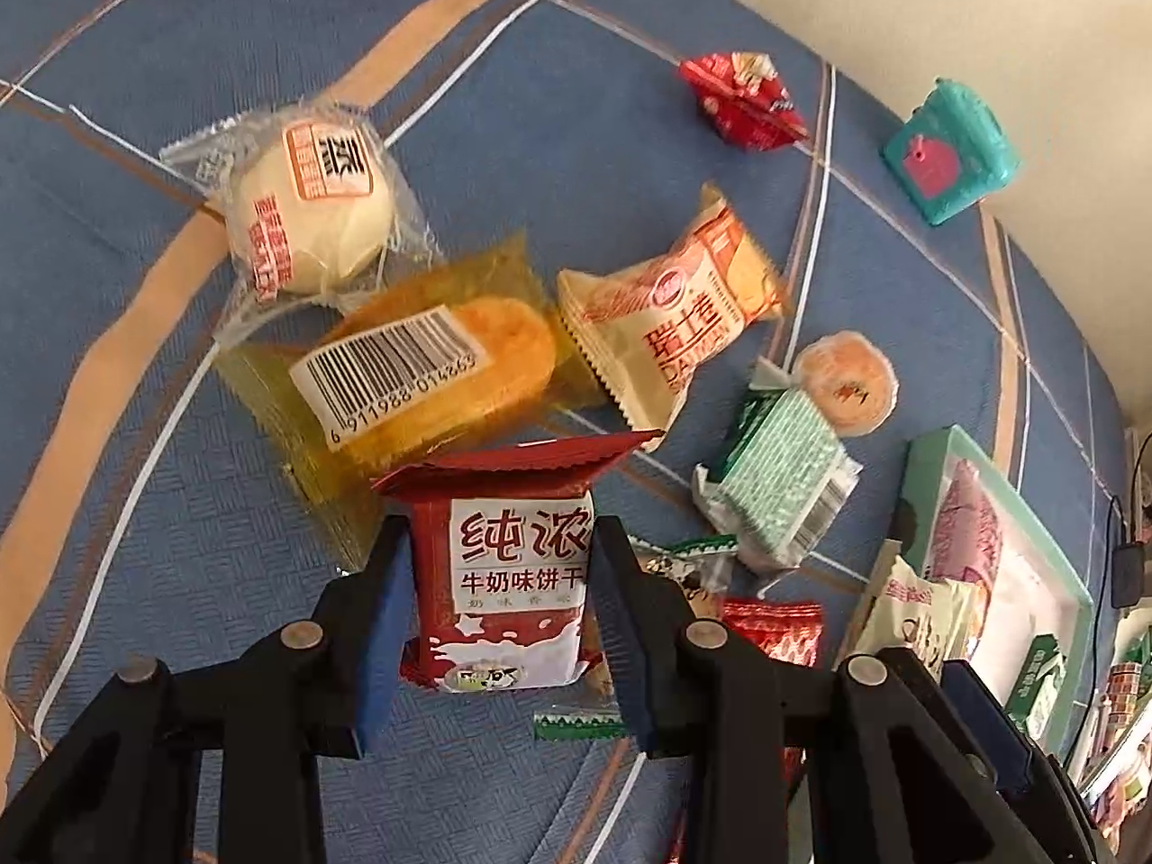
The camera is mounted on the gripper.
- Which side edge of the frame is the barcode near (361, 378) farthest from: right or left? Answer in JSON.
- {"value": "right"}
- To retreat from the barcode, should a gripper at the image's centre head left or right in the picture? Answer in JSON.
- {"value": "right"}
